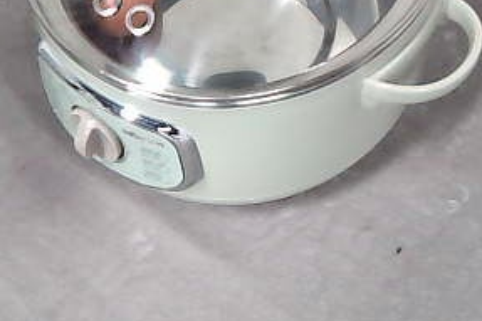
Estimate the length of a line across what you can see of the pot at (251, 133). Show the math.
Physical size ≈ 23.8 cm
Opposite edges: (37, 26), (481, 26)
Size in pixels = 481 - 37 = 444 px
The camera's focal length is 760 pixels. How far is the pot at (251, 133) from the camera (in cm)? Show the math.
Depth = focal length × physical size / size in pixels = 760 × 23.8 / 444 = 40.7 cm
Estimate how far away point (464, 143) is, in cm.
50.4
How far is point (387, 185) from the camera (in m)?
0.500
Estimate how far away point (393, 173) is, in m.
0.502
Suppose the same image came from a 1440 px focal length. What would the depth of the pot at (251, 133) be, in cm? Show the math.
Depth = focal length × physical size / size in pixels = 1440 × 23.8 / 444 = 77.2 cm
